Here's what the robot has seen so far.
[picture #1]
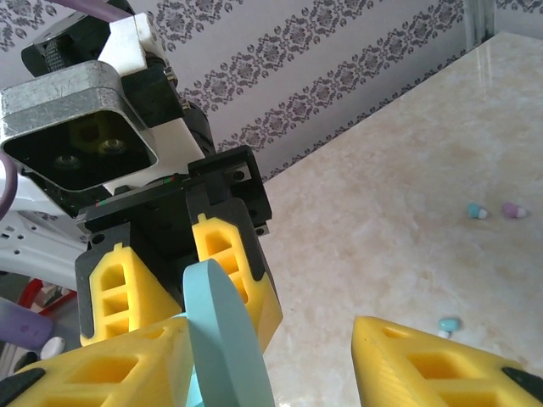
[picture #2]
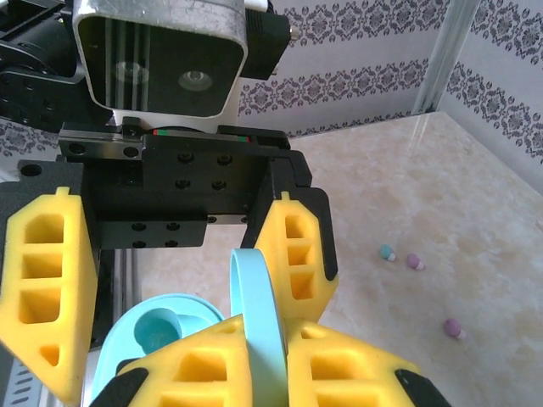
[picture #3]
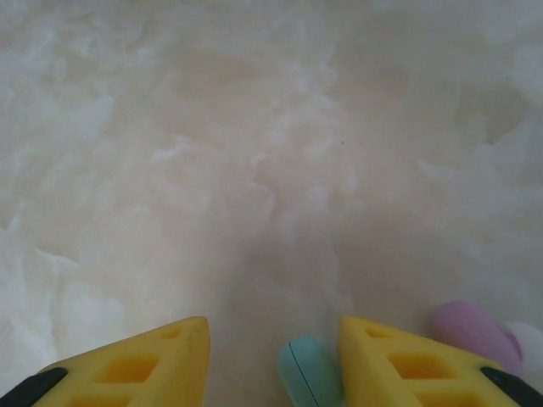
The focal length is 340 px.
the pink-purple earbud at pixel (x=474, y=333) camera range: 0.08 m
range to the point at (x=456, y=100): 0.12 m
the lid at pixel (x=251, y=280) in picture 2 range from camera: 0.08 m
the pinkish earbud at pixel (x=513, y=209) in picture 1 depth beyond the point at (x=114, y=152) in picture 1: 0.30 m
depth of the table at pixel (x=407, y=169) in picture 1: 0.56 m
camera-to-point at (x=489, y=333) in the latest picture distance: 0.08 m
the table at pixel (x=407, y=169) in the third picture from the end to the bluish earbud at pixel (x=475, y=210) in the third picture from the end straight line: 0.14 m
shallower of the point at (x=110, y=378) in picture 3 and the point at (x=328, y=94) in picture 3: the point at (x=110, y=378) in picture 3
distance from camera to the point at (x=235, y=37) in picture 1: 0.61 m
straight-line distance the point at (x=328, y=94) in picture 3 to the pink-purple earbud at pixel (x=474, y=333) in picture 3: 0.09 m
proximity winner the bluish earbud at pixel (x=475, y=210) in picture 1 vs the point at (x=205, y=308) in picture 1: the point at (x=205, y=308) in picture 1
